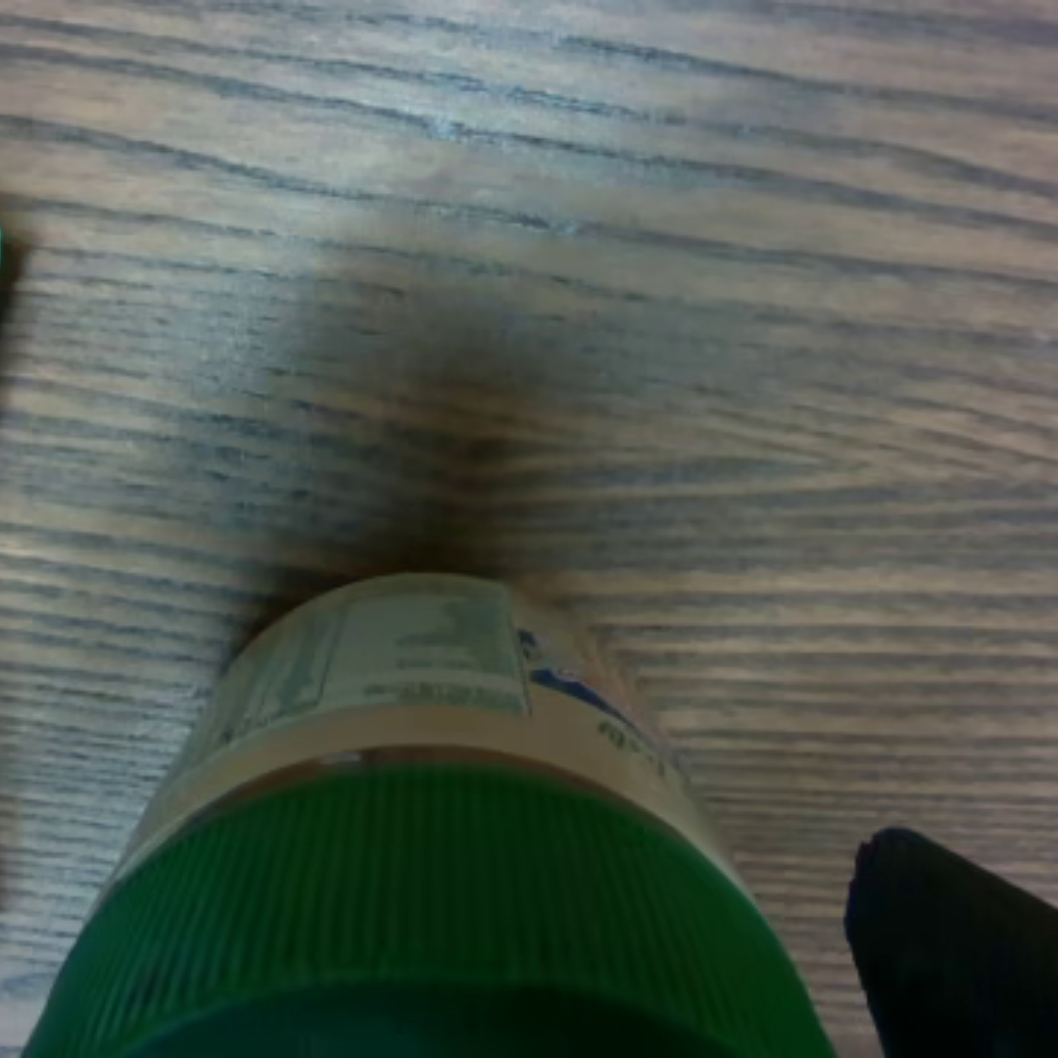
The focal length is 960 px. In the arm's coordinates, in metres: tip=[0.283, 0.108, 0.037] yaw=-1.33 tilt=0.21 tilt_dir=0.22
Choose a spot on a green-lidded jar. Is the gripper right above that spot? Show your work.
Green-lidded jar: pixel (424, 880)
Where the gripper would land: (399, 698)
Error right in the image ≈ 0.002 m
Error up in the image ≈ 0.019 m (as if seen from straight overhead; perspective puts the point's pixel below the landing spot)
Image right, in the arm's axes = (cos(yaw), sin(yaw)) = (cos(-1.33), sin(-1.33)) = (0.238, -0.971)
Image up, in the arm's axes = (-sin(yaw), cos(yaw)) = (0.971, 0.238)
Move = error right × image right + error up × image up = 0.002 × (0.238, -0.971) + 0.019 × (0.971, 0.238) = (0.019, 0.003) m
Goal = tip + move = (0.283, 0.108) + (0.019, 0.003) = (0.302, 0.111) m
Length of the move = √(0.019² + 0.003²) = 0.019 m
Lined up (within 0.02 m)? 0.019 < 0.02, so yes
